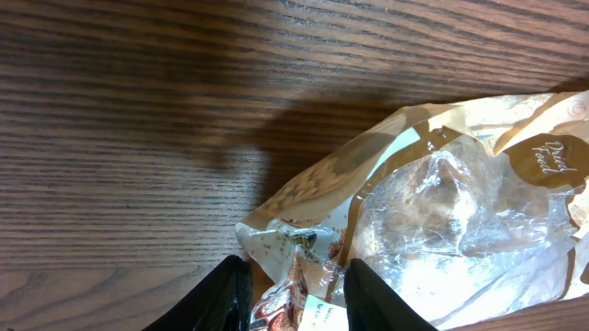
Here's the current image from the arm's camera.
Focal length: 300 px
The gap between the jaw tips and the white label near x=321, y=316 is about 0.6in.
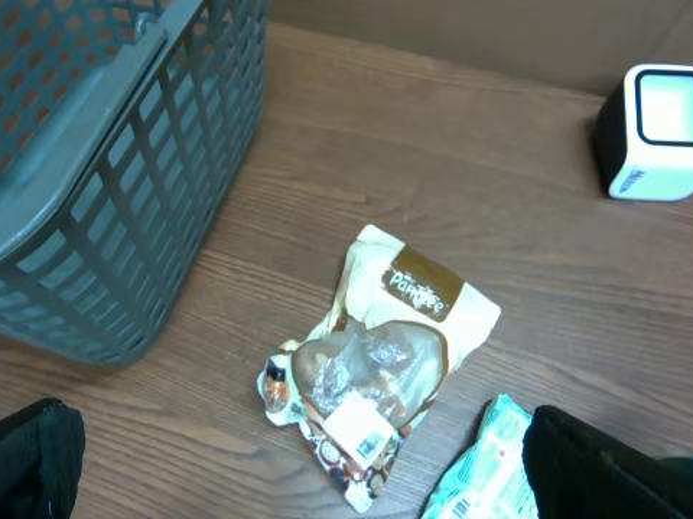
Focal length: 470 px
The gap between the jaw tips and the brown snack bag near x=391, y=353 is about 12.8in.
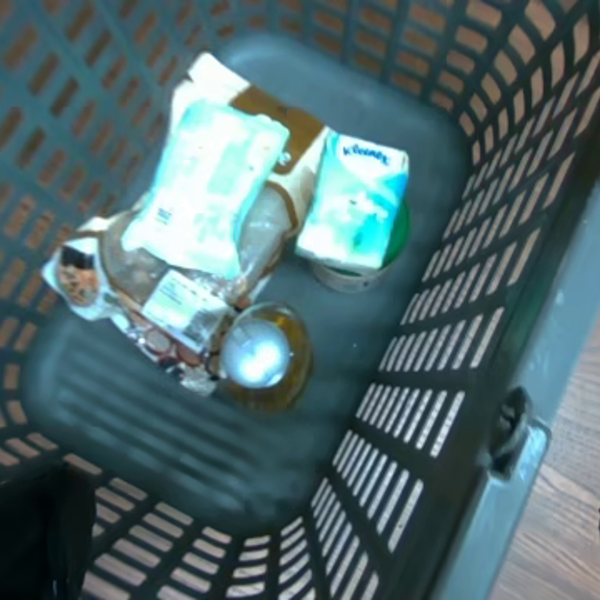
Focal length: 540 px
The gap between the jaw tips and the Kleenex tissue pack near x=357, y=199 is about 9.3in.
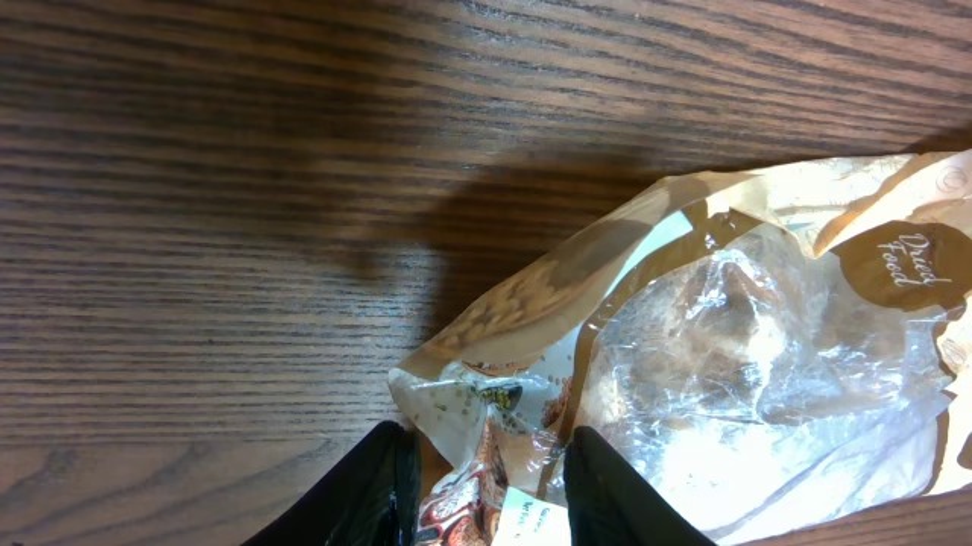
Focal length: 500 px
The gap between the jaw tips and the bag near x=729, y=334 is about 2.4in.
